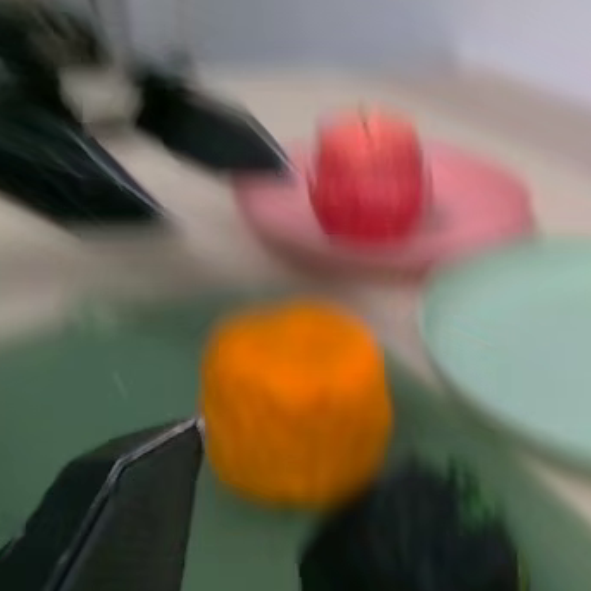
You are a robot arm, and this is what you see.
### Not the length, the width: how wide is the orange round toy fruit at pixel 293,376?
6.5 centimetres

